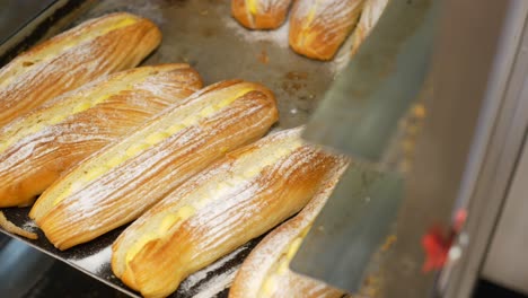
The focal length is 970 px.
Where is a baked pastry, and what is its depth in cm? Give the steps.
Position in the image: (151, 160)
Edges: (41, 228), (269, 90)
Apparent size = √((269 - 41)² + (228 - 90)²) = 267 px
True size ≈ 16.0 cm
Depth = focal length · true size / apparent size = 970 · 16.0 / 267 = 58.1 cm
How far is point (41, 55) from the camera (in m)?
0.672
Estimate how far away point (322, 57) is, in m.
0.662
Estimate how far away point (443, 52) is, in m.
0.332
